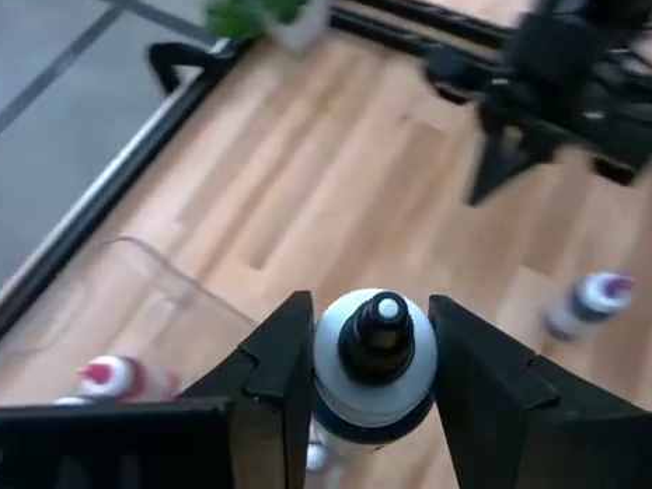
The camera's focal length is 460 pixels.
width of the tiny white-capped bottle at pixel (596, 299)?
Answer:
3.5 centimeters
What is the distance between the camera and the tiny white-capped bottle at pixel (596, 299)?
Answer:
33.5 centimeters
